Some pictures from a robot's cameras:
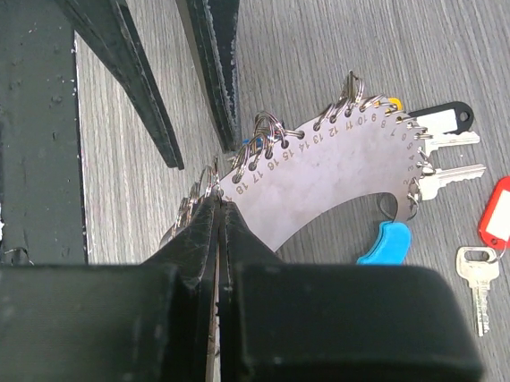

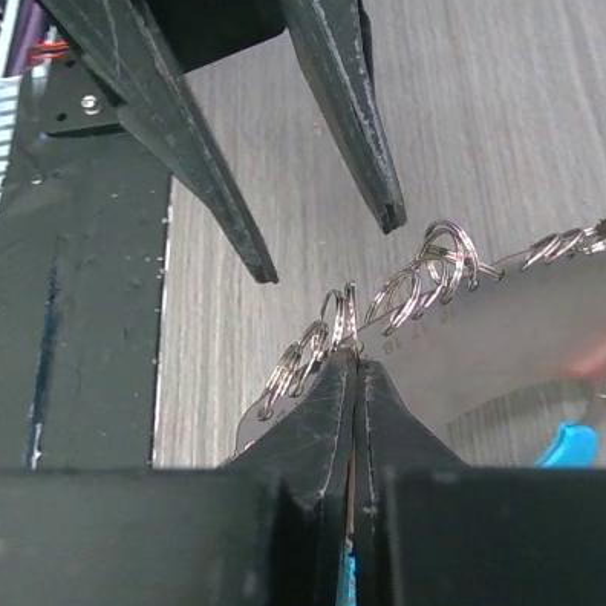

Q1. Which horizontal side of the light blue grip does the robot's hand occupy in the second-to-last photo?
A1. left

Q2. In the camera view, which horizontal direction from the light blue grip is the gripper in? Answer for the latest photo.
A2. left

